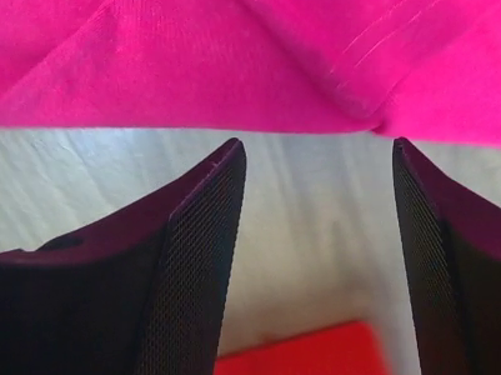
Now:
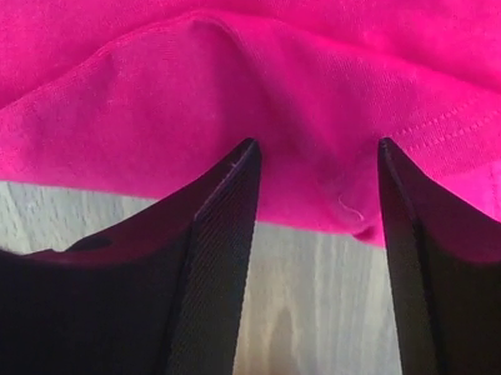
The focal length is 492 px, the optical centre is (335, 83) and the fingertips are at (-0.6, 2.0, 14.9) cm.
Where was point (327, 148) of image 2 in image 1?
[318, 51]
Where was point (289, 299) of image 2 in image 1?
[337, 209]
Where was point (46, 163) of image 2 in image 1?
[79, 107]
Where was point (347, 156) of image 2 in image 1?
[337, 54]
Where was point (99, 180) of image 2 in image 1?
[126, 118]
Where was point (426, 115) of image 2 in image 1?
out of view
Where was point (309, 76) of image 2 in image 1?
out of view
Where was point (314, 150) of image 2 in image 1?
[308, 56]
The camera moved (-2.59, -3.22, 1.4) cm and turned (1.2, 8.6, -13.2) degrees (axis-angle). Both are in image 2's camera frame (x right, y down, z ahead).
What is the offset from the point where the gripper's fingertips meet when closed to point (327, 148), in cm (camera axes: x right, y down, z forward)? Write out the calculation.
Same point in image 1: (318, 51)
Lens distortion: small
Corrected for the turn = (318, 51) rotated by (-1.2, -8.6, 13.2) degrees = (251, 49)
Disparity in y = 49 - 148 = -99 px
Pixels from centre = 49 - 83 = -34 px
Depth = (focal length * move down - pixels from centre * move ahead) / disparity = (492 * (-3.22) - (-34) * 1.4) / (-99) = (-1584.24 - (-47.6)) / (-99) = -1536.64 / (-99) = 15.5 cm
Right of the camera = (x - centre x) * depth / focal length = (327 - 335) * 15.5 / 492 = -0.3 cm
Down from the camera = (y - centre y) * depth / focal length = (148 - 83) * 15.5 / 492 = 2.0 cm
From the fingertips = (right, down, depth) - fingertips = (-0.3, 2.0, 15.5) - (-0.6, 2.0, 14.9) = (0.3, 0.0, 0.6) cm
Is that point where the fingertips would close? yes
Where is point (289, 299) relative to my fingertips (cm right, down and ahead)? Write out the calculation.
Same point in image 1: (337, 209)
Lens distortion: small
Corrected for the turn = (337, 209) rotated by (-1.2, -8.6, 13.2) degrees = (232, 210)
Disparity in y = 210 - 299 = -89 px
Pixels from centre = 210 - 83 = 127 px
Depth = (focal length * move down - pixels from centre * move ahead) / disparity = (492 * (-3.22) - 127 * 1.4) / (-89) = (-1584.24 - 177.8) / (-89) = -1762.04 / (-89) = 19.8 cm
Right of the camera = (x - centre x) * depth / focal length = (289 - 335) * 19.8 / 492 = -1.9 cm
Down from the camera = (y - centre y) * depth / focal length = (299 - 83) * 19.8 / 492 = 8.7 cm
From the fingertips = (right, down, depth) - fingertips = (-1.9, 8.7, 19.8) - (-0.6, 2.0, 14.9) = (-1.3, 6.7, 4.9) cm
Is that point where the fingertips would close? no
